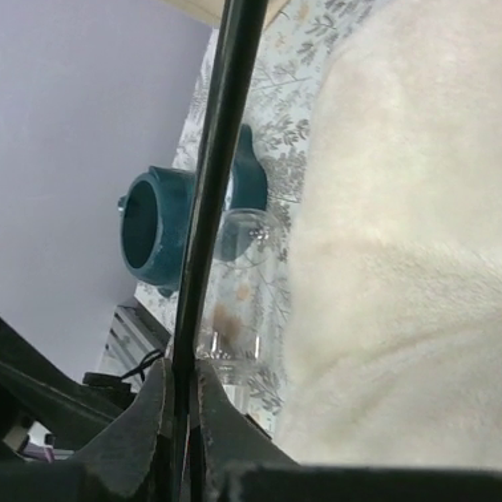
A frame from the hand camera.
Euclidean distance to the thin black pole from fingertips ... 9.6 cm
